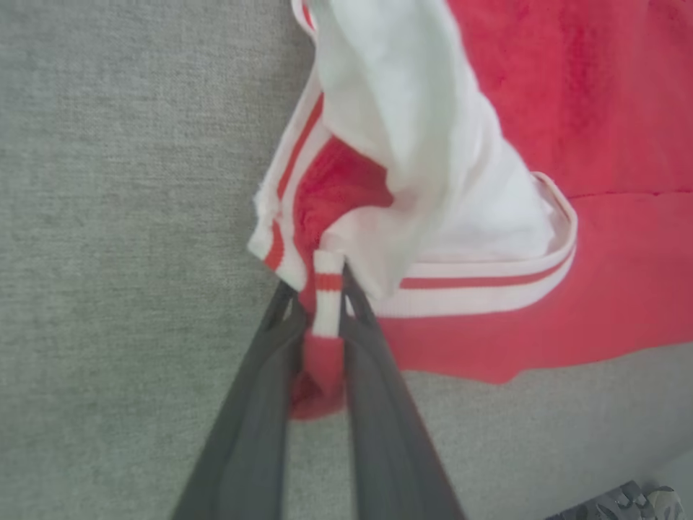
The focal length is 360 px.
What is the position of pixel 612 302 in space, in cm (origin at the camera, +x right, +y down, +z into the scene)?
(13.9, 2.2, 19.0)

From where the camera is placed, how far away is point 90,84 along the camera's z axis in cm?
11.1

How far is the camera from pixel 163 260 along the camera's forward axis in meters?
0.116

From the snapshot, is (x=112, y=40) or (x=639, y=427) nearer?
(x=112, y=40)

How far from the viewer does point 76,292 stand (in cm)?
10.7

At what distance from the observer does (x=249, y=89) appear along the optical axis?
129 millimetres

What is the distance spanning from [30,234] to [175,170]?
0.047m

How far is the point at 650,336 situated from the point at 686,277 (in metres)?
0.043

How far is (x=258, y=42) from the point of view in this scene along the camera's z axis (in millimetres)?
132

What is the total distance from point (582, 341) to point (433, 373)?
0.088 m

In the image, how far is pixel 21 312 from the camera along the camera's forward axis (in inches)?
4.02

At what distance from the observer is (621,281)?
0.191 meters

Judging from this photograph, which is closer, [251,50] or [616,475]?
[251,50]

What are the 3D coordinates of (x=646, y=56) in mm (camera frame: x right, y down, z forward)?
(174, -118, 202)

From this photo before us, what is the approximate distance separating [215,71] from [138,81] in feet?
0.086

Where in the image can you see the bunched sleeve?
(421,144)

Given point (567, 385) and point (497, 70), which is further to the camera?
point (567, 385)

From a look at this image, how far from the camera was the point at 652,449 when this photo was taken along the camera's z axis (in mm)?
220
